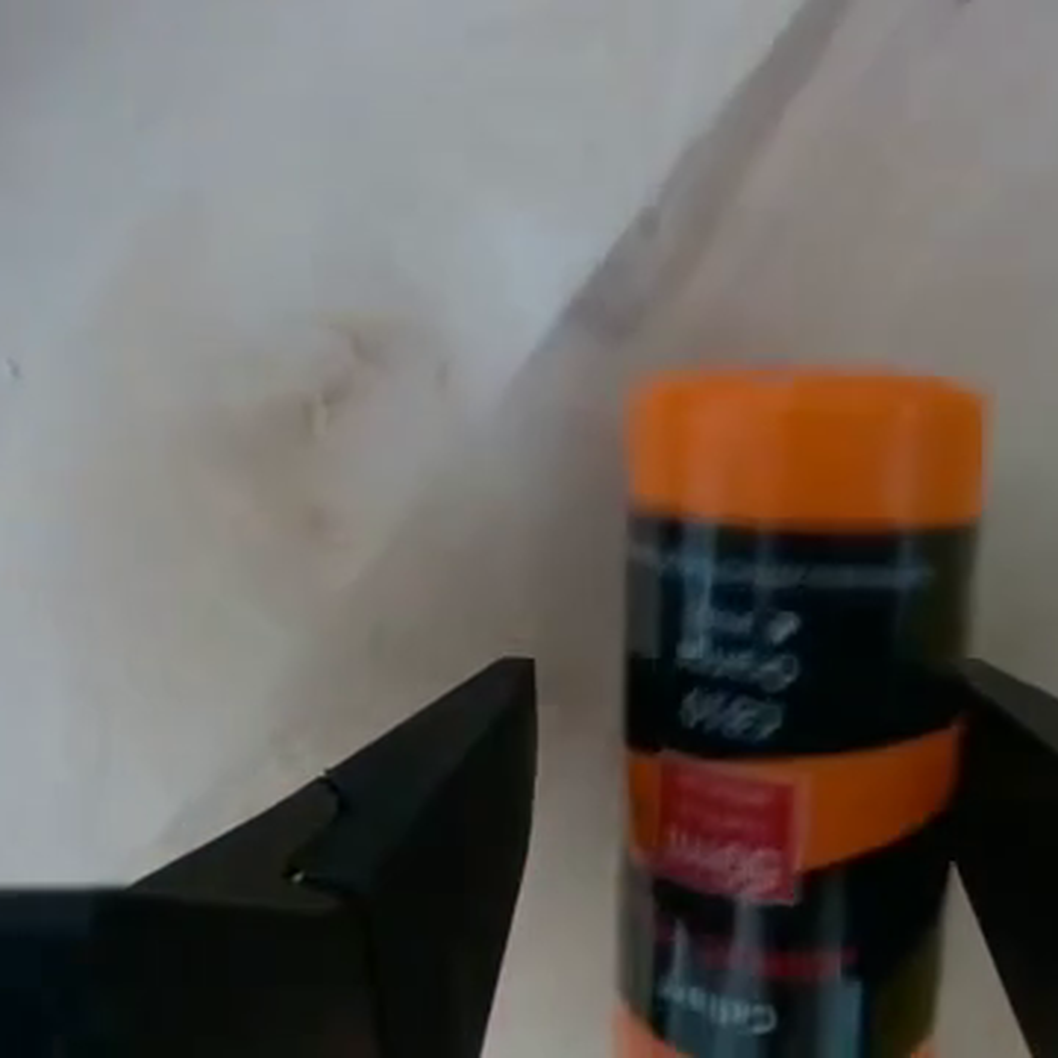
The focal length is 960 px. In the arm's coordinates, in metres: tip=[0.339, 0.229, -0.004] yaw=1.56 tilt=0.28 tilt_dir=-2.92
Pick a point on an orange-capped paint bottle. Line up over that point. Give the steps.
Orange-capped paint bottle: pixel (803, 706)
Spot straight below the gripper: (746, 704)
Offset right in the image ≈ 0.004 m
Offset up in the image ≈ 0.008 m
Image right, in the arm's axes = (cos(yaw), sin(yaw)) = (cos(1.56), sin(1.56)) = (0.011, 1.000)
Image up, in the arm's axes = (-sin(yaw), cos(yaw)) = (-1.000, 0.011)
Move = offset right × image right + offset up × image up = 0.004 × (0.011, 1.000) + 0.008 × (-1.000, 0.011) = (-0.008, 0.004) m
Target = tip + move = (0.339, 0.229) + (-0.008, 0.004) = (0.331, 0.233) m
Length of the move = √((-0.008)² + 0.004²) = 0.009 m
Lined up before moving (within 0.02 m)? 0.009 < 0.02, so yes
